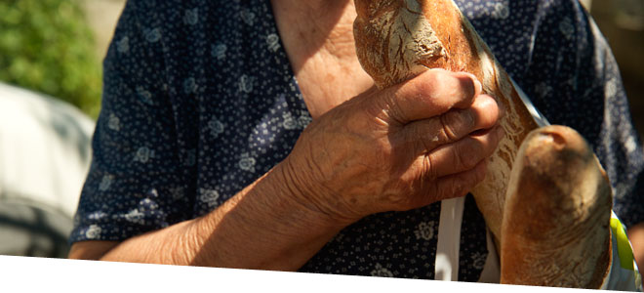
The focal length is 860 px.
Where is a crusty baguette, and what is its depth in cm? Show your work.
Location: (557, 213)
Opposite edges: (555, 285), (557, 127)
Size in pixels = √((557 − 555)² + (285 − 127)²) = 158 px
True size ≈ 9.5 cm
Distance = focal length × true size / size in pixels = 860 × 9.5 / 158 = 51.7 cm
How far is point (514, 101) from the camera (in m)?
0.645
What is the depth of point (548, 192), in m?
0.504
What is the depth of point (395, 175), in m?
0.638
